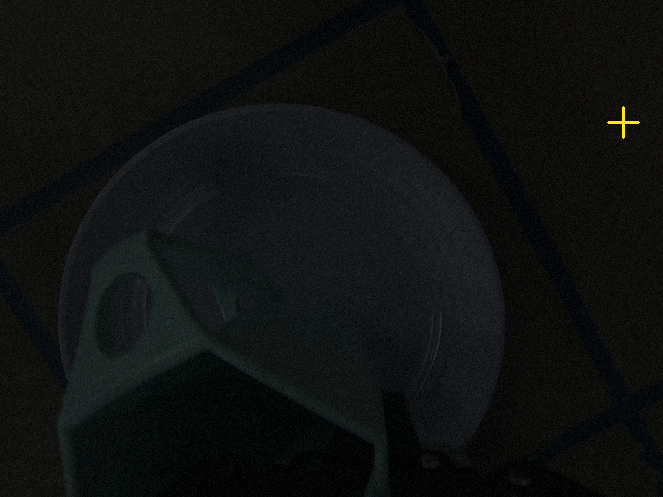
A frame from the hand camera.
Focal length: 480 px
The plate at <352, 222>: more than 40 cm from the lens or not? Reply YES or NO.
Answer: NO.
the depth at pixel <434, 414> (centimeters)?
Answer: 23.1 cm.
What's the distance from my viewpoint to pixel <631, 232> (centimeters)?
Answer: 23.3 cm.
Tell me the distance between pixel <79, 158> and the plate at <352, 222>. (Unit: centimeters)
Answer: 13.3 cm.
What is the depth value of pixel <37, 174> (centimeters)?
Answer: 22.7 cm.
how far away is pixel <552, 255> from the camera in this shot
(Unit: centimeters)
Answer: 23.4 cm.
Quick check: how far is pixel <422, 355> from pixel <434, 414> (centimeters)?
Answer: 2.8 cm.
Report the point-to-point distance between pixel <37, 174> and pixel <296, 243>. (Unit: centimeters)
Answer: 12.7 cm.
